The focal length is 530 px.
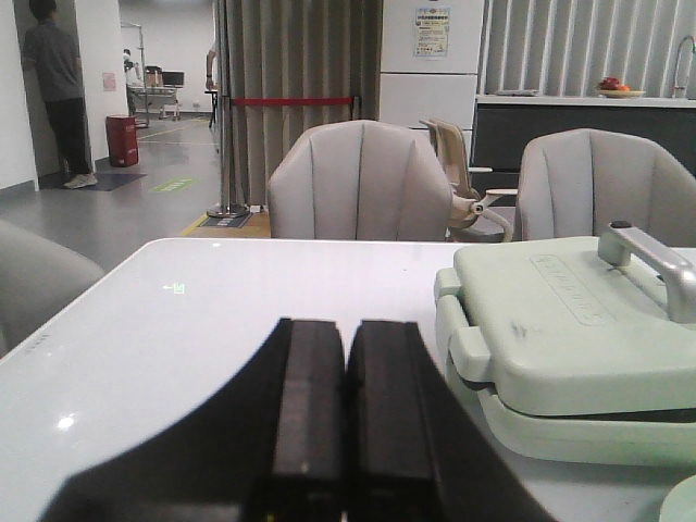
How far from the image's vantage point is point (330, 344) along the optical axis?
10.5 cm

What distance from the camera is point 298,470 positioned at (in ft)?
0.238

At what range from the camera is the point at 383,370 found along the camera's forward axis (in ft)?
0.309

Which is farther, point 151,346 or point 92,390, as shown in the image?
point 151,346

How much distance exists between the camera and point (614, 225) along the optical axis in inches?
19.07

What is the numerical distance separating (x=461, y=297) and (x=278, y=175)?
963 millimetres

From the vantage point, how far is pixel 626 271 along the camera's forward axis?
47.9 cm

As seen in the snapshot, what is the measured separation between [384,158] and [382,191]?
9.2 cm

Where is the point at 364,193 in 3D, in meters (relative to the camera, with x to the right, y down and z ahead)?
(0.045, -0.123, 1.494)

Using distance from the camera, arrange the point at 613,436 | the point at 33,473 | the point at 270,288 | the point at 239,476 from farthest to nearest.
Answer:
the point at 270,288
the point at 33,473
the point at 613,436
the point at 239,476

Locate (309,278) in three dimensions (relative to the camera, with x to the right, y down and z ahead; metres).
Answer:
(-0.057, 0.061, 0.768)

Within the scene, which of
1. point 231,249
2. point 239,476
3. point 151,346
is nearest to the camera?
point 239,476

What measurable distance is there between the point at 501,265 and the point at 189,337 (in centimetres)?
34.1

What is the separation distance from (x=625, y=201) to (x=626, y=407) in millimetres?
1171

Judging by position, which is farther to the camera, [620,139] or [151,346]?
[620,139]

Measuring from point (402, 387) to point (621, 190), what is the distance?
1.474 m

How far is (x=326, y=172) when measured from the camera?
1468 mm

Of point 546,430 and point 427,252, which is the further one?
point 427,252

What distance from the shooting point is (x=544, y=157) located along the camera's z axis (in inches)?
53.91

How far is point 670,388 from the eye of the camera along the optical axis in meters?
0.347

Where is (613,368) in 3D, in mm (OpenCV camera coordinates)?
(173, 86, 351)

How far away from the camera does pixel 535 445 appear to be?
36.3 centimetres

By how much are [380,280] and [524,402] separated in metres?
0.422
